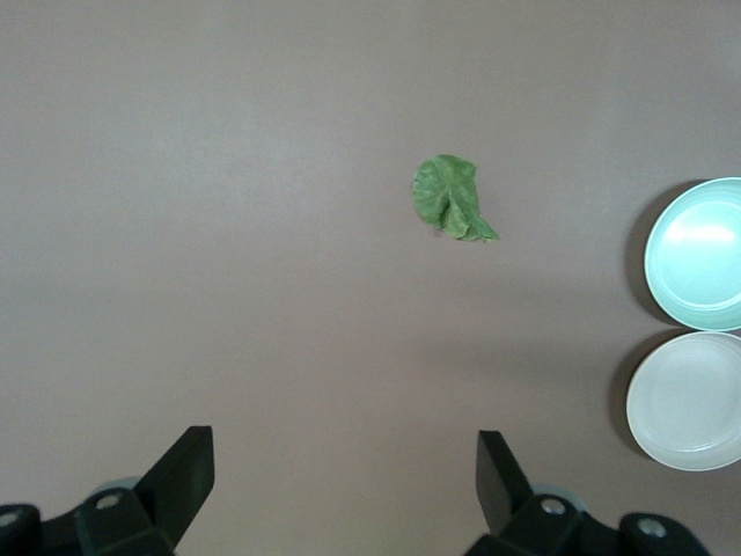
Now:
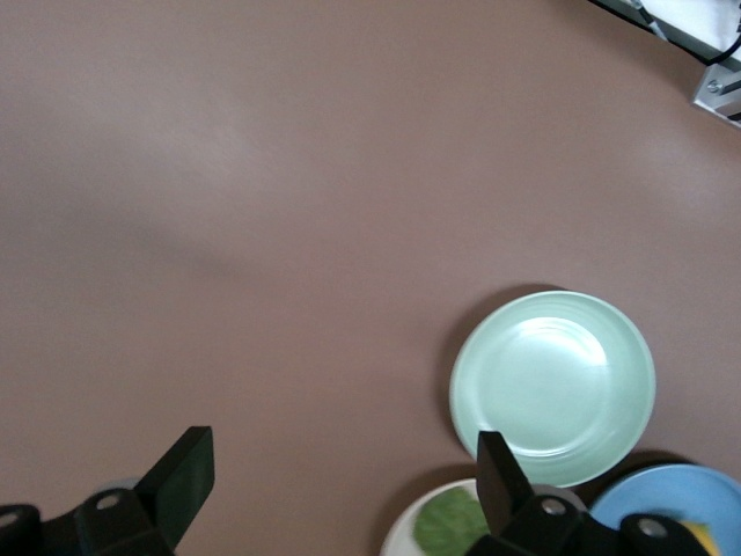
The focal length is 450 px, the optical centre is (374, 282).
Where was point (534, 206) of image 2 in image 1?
[667, 127]
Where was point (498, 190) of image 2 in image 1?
[636, 124]
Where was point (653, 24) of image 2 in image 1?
out of view
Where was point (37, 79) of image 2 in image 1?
[296, 154]
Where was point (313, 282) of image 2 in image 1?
[519, 232]
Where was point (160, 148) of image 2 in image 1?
[389, 173]
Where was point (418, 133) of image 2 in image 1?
[566, 103]
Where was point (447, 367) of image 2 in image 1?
[633, 264]
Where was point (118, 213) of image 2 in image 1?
[372, 227]
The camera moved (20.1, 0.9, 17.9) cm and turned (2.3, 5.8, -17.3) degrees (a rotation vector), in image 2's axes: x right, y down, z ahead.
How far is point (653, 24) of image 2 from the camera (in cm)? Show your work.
In image 1: out of view, so can't triangulate
Depth ≈ 41.8 cm
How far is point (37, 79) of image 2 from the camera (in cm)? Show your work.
In image 1: (296, 154)
Lens distortion: small
Without the rotation = (296, 154) rotated by (-2.3, -5.8, 17.3) degrees = (290, 147)
Parallax in x = 290 - 37 = 253 px
Pixels from centre = 290 - 374 = -84 px
Depth = (focal length * move right - pixels from centre * move ahead) / parallax = (450 * 20.1 - (-84) * 17.9) / 253 = (9045 - (-1503.6)) / 253 = 10548.6 / 253 = 41.7 cm
